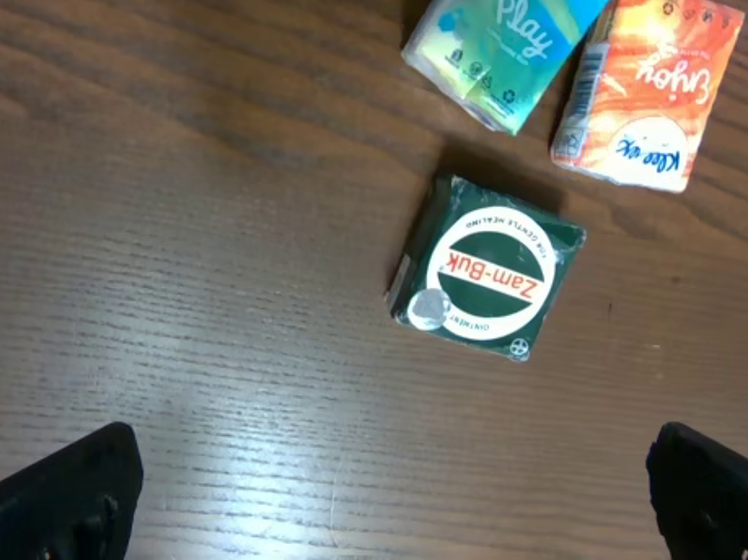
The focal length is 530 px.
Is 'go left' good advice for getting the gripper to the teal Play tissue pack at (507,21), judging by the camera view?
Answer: no
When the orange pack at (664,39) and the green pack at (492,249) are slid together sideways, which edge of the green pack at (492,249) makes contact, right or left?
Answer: right
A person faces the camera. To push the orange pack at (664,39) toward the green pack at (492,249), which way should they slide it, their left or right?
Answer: right
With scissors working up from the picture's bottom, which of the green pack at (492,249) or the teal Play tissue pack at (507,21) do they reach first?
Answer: the green pack
